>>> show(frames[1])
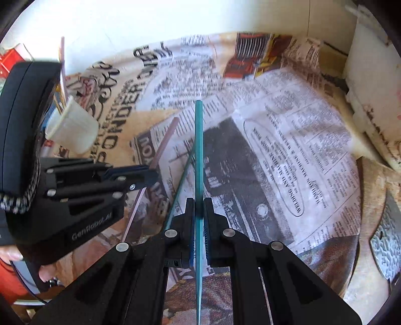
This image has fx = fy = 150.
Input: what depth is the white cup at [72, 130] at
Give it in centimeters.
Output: 20.5 cm
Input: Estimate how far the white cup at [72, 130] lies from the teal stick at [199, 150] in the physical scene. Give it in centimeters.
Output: 23.7 cm
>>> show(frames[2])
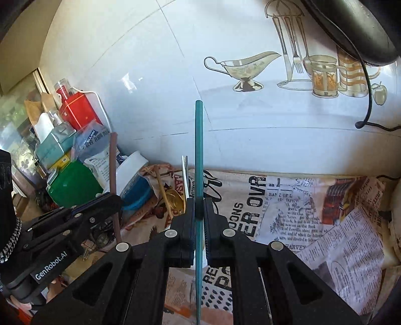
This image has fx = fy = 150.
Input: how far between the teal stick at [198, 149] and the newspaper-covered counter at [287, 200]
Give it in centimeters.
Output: 31.4 cm
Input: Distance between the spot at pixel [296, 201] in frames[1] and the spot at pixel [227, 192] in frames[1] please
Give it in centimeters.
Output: 8.1 cm
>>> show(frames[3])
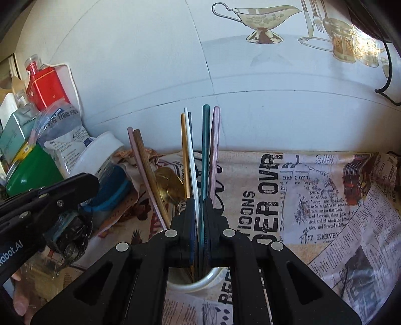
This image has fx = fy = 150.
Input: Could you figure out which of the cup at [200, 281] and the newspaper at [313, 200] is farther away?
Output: the newspaper
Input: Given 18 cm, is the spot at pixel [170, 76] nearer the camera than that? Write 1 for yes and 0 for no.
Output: 0
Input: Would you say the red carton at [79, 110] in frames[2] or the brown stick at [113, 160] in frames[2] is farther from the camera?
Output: the red carton
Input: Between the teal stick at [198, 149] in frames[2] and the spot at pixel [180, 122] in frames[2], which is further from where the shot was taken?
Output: the spot at pixel [180, 122] in frames[2]
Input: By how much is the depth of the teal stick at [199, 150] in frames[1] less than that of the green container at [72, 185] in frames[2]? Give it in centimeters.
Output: 26.1 cm
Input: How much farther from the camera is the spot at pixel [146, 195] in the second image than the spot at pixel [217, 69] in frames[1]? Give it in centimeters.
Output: 21.0 cm
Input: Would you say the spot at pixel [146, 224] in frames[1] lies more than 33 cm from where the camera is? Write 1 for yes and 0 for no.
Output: 0
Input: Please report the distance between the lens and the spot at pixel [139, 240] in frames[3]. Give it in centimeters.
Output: 27.3 cm
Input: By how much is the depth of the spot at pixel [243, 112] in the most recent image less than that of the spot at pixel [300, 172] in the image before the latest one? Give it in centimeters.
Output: 5.7 cm
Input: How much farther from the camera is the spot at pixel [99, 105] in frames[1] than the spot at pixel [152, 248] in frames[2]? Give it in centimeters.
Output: 23.9 cm
